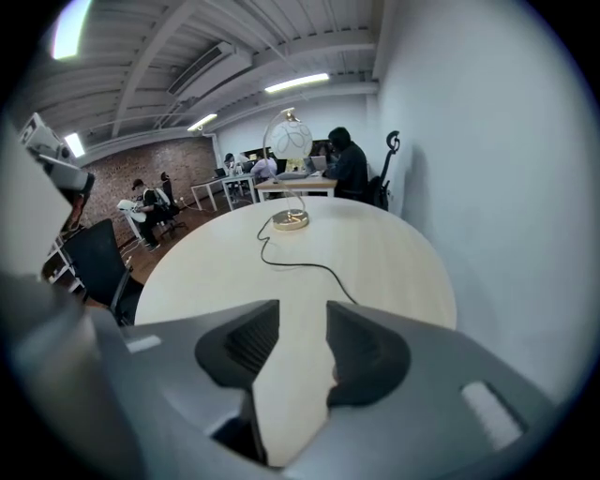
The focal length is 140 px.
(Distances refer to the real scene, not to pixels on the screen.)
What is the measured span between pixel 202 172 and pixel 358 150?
5.28 m

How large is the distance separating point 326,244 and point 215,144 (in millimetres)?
5835

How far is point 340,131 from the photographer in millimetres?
1137

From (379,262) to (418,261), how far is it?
0.378ft

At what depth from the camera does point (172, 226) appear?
2.51m

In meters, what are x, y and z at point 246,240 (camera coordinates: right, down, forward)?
(-0.198, 0.018, 0.482)

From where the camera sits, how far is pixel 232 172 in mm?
2581

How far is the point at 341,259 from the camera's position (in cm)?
36.0

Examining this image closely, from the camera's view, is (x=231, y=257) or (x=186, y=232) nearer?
(x=231, y=257)

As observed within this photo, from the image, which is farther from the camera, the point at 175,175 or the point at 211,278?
the point at 175,175

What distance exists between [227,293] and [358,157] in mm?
1412

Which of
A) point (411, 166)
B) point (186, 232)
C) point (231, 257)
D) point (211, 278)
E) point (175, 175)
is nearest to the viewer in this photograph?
point (211, 278)

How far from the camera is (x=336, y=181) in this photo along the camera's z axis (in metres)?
1.14

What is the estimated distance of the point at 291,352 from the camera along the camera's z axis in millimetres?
185

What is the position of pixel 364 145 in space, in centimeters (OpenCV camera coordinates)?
(148.6, -214.0, 289.4)

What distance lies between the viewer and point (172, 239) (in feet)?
7.43

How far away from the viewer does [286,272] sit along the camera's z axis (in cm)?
33.8

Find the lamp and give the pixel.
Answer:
(286, 141)
